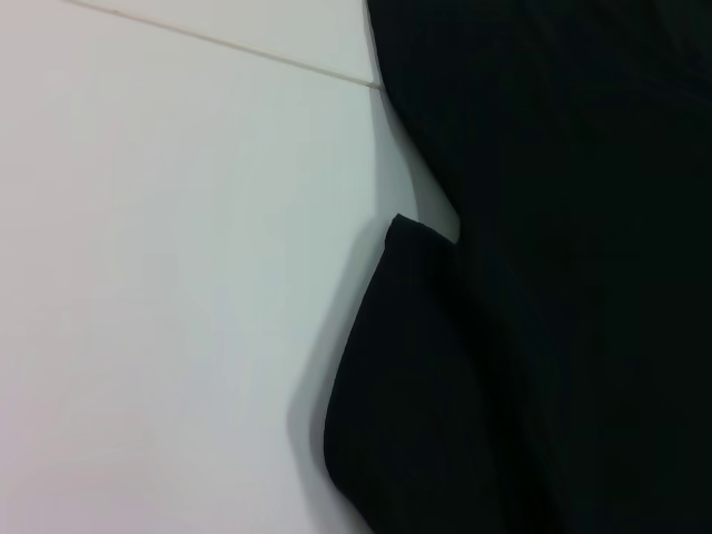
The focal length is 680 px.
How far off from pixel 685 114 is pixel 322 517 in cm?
37.2

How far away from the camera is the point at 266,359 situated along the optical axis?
9.17 inches

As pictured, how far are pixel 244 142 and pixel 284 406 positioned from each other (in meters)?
0.121

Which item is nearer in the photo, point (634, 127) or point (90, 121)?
point (90, 121)

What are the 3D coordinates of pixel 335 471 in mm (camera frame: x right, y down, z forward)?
(-4, 64, 217)

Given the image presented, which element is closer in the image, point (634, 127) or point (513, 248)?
point (513, 248)

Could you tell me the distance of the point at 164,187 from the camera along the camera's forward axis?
10.18 inches

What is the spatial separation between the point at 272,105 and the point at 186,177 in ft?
0.218

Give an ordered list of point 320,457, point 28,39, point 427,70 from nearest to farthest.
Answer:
point 320,457, point 28,39, point 427,70

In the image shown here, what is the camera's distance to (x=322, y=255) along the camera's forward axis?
268mm

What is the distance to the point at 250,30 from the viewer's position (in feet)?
1.091

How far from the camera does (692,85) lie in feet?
1.561

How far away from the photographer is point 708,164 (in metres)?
0.419

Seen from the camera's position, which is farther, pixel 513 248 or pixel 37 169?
pixel 513 248

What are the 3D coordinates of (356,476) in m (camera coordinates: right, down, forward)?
(0.003, 0.066, 0.218)

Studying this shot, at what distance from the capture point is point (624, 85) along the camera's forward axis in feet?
1.430

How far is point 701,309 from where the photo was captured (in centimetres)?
32.9

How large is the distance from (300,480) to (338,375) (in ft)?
0.132

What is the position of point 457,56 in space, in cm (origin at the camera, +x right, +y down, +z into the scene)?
(6.1, -12.0, 38.1)

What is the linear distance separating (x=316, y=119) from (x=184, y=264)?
0.111 metres

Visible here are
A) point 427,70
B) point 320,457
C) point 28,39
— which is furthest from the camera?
point 427,70

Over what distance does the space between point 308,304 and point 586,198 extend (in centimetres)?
17.3

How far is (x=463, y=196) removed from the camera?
12.43 inches
